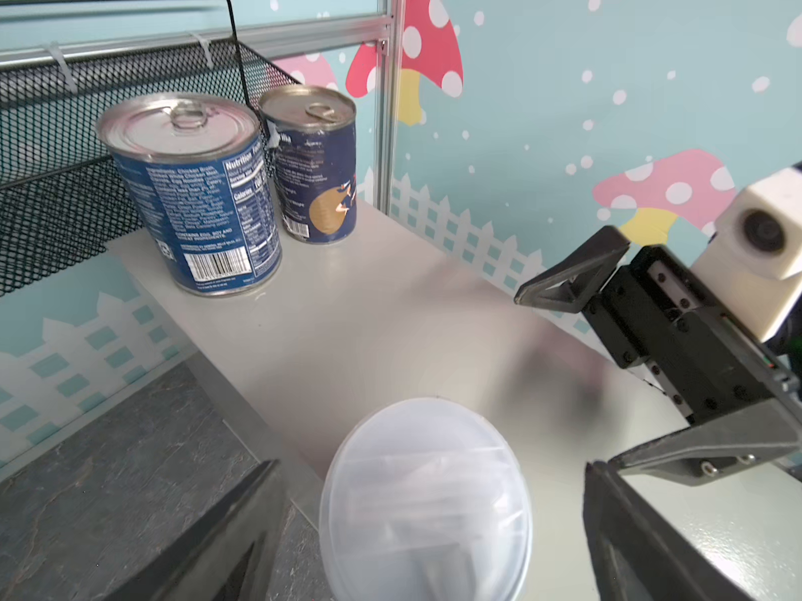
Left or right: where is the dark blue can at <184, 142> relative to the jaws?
Left

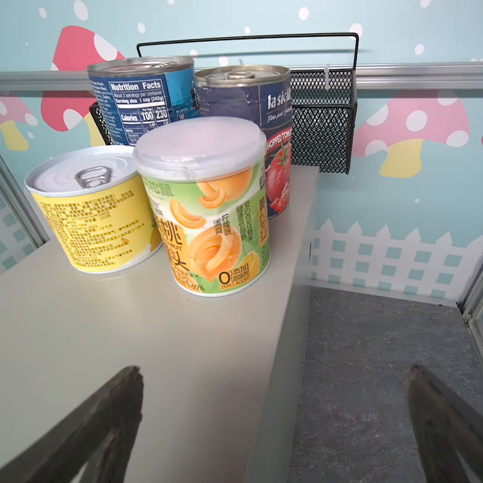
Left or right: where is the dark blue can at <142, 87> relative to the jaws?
Left

